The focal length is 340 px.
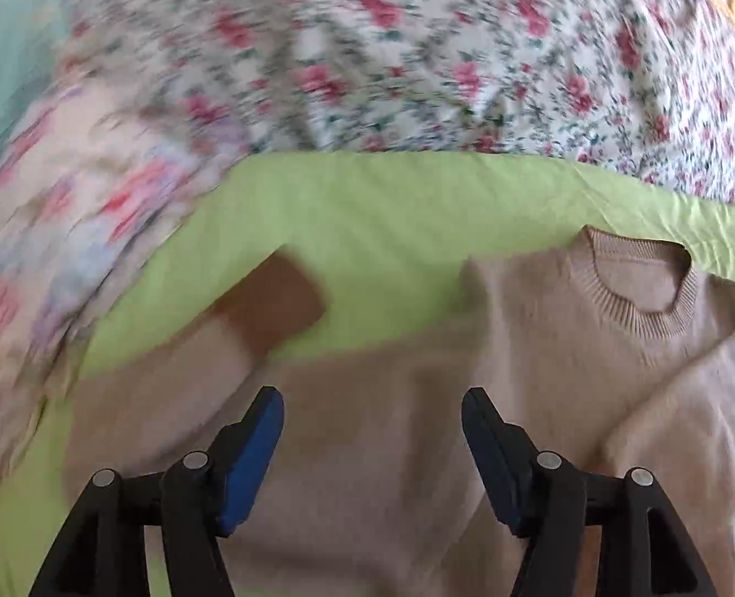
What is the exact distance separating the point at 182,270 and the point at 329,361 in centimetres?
14.1

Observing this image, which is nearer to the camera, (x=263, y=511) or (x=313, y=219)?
(x=263, y=511)

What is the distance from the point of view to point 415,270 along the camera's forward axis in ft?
0.778

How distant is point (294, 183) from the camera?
287mm

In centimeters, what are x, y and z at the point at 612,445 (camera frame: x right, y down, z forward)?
(12.8, 7.6, 13.5)

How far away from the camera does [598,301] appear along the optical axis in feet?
0.649

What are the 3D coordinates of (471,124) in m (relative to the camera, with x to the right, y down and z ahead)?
(0.112, -0.191, 0.331)

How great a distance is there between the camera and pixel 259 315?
192mm

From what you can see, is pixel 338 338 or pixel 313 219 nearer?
pixel 338 338

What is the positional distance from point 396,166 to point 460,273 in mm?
134

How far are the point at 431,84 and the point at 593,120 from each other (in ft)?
0.677

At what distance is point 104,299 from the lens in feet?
0.722

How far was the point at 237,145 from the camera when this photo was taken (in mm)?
331

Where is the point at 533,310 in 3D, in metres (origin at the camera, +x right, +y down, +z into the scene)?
(0.103, 0.007, 0.196)

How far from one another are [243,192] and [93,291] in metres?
0.159

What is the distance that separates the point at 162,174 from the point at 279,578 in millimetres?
328

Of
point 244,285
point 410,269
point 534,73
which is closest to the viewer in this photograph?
point 244,285

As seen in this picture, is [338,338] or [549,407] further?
[338,338]

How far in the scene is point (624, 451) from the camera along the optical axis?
131 millimetres

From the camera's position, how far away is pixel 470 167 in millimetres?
306

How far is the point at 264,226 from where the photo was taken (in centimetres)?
25.7

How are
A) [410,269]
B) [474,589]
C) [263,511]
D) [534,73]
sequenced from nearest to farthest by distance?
[474,589]
[263,511]
[410,269]
[534,73]

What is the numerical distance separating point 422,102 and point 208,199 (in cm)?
23.0
